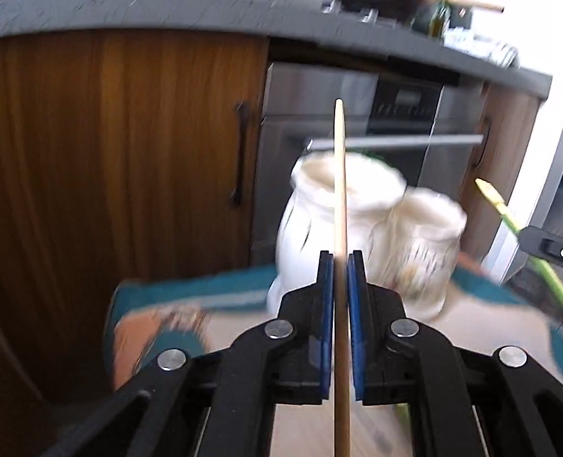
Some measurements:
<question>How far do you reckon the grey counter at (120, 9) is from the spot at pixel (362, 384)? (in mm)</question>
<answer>Straight line: 380mm.</answer>
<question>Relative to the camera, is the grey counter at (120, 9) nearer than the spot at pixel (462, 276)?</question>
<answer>Yep</answer>
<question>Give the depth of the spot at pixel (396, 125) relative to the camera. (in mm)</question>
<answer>Depth: 592mm.</answer>
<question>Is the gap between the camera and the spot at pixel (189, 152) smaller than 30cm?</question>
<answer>Nope</answer>
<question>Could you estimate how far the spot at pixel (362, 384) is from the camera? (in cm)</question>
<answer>Around 7.1cm.</answer>
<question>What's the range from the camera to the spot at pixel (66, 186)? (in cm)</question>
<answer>It's 37.2cm away.</answer>
